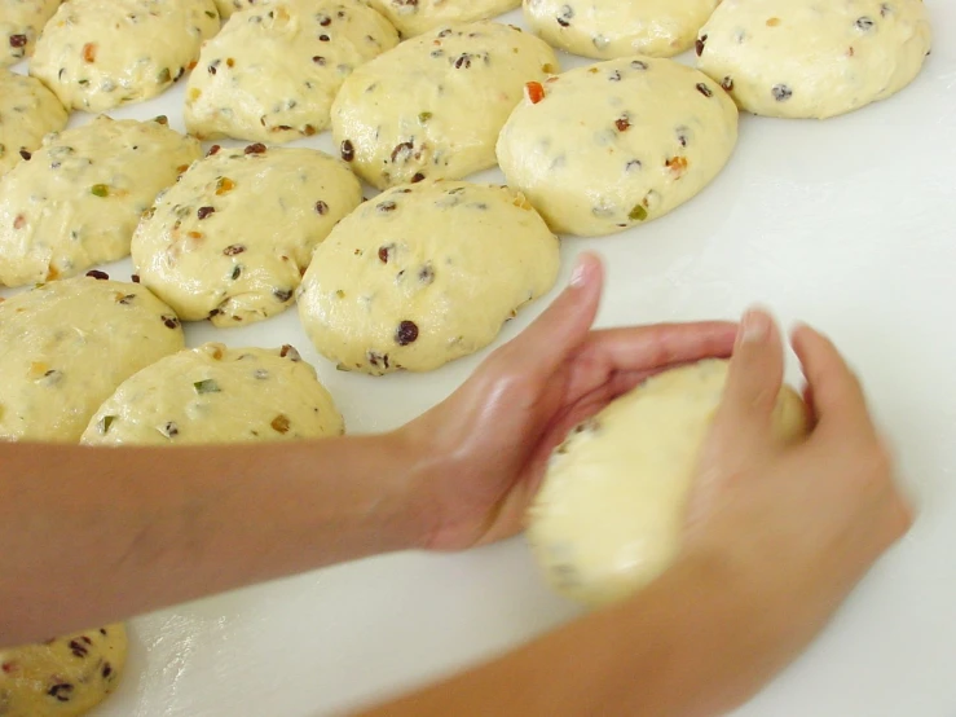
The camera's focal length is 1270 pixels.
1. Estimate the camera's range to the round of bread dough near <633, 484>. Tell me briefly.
55.9 cm.
